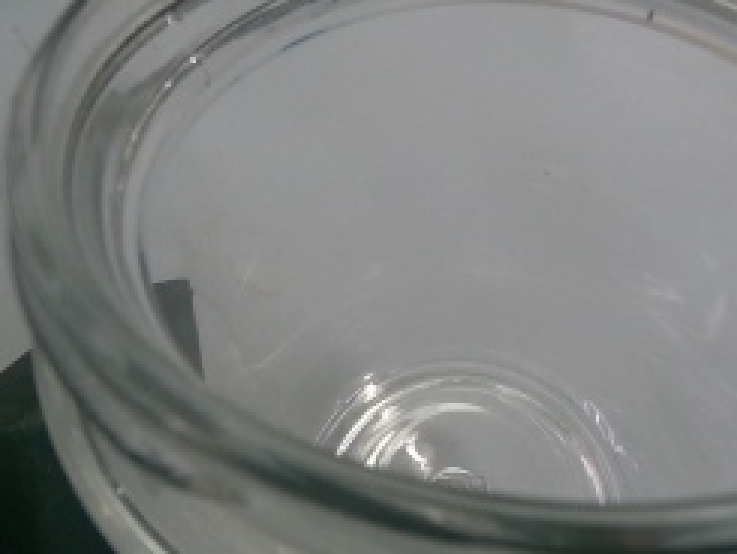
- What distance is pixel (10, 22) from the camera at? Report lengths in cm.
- 38.8 centimeters
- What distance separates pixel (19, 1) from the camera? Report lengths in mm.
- 402 millimeters
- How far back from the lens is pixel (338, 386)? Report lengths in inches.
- 9.1 inches
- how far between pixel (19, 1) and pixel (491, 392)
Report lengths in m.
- 0.368 meters
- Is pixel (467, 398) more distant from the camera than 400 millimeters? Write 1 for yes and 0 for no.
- 0
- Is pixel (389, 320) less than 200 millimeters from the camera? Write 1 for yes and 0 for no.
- 0
